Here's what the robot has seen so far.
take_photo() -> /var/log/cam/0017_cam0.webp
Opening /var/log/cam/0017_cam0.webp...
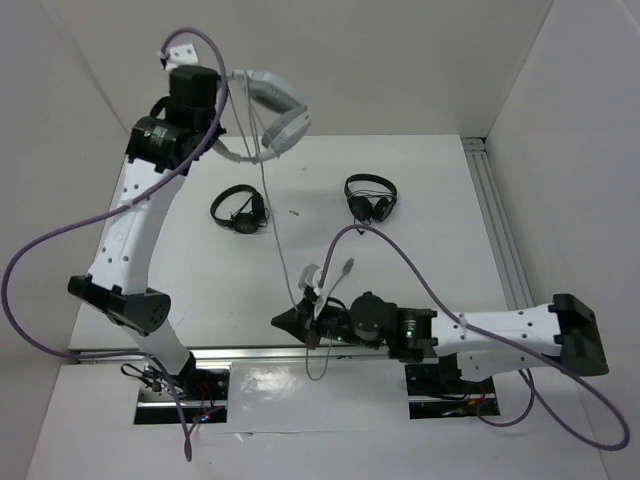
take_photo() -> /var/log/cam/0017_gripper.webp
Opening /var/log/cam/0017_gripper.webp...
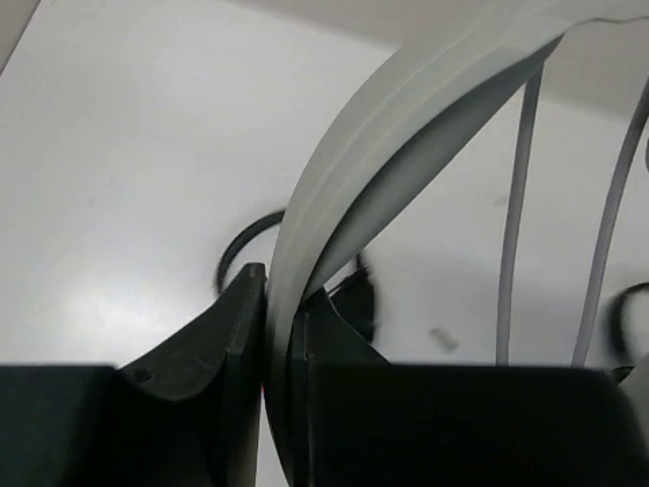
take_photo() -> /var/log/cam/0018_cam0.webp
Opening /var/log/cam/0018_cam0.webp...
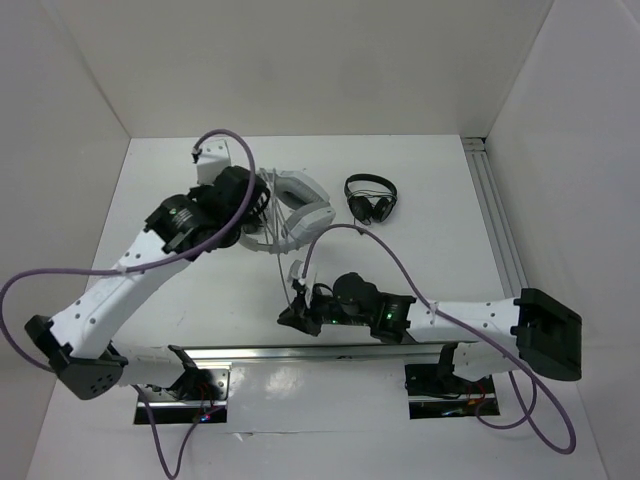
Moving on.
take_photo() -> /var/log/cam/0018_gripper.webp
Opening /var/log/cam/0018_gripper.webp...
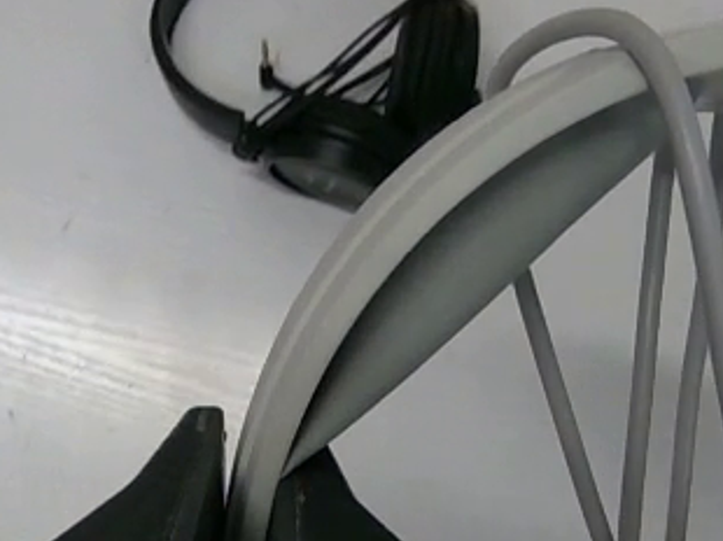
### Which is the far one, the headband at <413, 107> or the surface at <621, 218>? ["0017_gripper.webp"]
the surface at <621, 218>

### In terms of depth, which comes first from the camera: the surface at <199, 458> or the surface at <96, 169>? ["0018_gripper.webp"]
the surface at <199, 458>

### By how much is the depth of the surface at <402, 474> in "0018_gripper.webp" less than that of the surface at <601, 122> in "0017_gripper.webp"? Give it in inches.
7.1 in

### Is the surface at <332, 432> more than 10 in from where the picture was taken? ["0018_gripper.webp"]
nope

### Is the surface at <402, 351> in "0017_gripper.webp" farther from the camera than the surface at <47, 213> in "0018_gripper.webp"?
yep

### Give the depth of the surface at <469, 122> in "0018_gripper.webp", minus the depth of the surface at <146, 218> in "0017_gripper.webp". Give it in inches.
-16.7 in

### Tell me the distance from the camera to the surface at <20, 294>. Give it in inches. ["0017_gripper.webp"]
20.3 in

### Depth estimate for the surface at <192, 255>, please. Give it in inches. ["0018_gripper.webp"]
17.8 in

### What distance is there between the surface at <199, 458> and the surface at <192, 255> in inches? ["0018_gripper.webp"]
13.5 in

